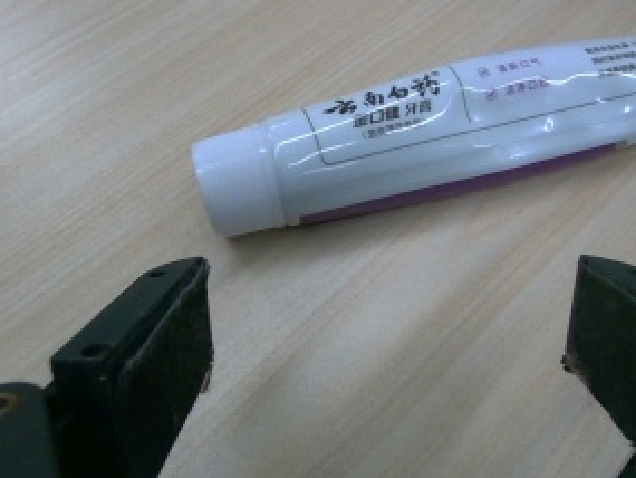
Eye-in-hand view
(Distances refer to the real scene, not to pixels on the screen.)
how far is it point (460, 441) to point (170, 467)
My estimate is 69 mm.
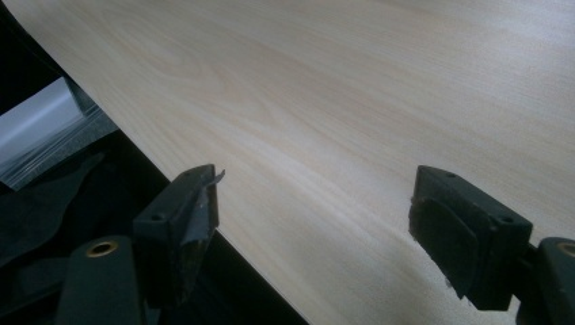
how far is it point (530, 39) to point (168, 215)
My estimate is 206 mm.
